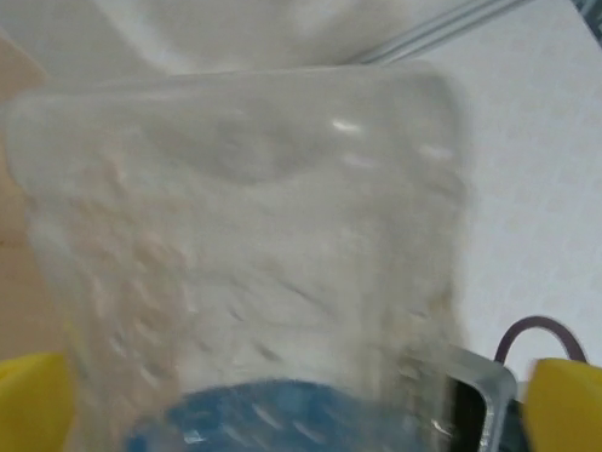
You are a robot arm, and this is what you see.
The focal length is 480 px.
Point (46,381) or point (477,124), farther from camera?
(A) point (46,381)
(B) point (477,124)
(B) point (477,124)
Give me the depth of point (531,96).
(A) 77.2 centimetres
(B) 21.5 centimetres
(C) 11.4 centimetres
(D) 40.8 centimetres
(A) 77.2 centimetres
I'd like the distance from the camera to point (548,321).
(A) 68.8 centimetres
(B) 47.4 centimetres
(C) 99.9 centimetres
(A) 68.8 centimetres
